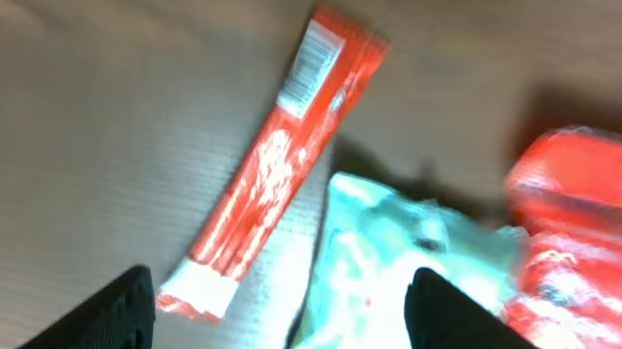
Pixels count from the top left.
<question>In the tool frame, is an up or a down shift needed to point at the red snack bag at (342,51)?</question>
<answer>Up.</answer>
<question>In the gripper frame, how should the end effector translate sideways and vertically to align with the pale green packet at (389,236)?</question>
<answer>4.6cm to the right and 3.9cm down.</answer>
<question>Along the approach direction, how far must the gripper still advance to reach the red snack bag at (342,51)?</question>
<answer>10.5cm.</answer>
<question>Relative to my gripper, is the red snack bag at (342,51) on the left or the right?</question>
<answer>Right.</answer>
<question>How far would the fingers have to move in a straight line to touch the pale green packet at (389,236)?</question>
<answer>9.0cm.</answer>
